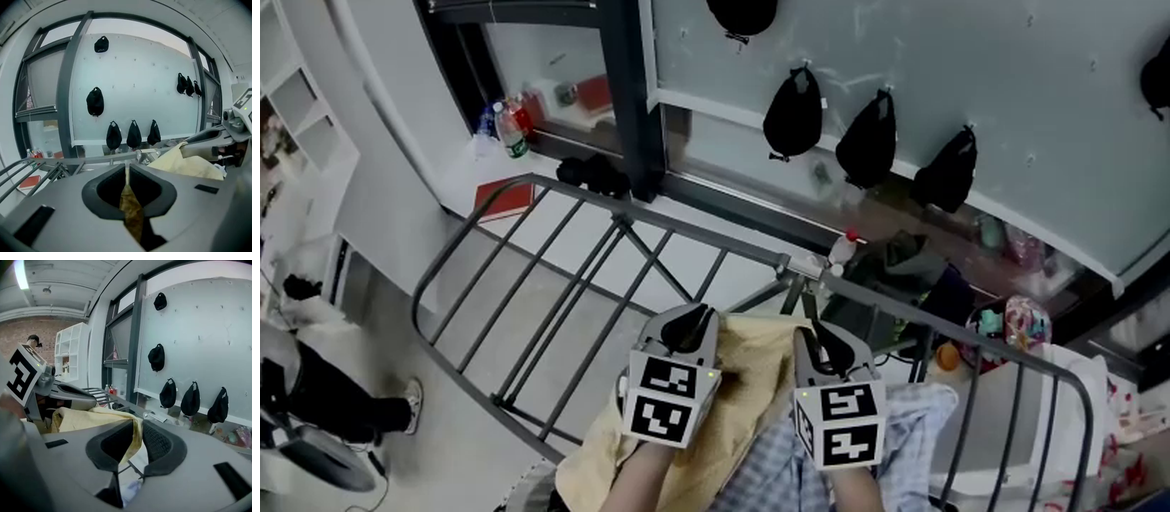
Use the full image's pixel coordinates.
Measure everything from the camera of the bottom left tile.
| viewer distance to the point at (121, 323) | 107.3 cm. |
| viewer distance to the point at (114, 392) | 145.0 cm. |
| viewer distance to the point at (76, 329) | 123.5 cm. |
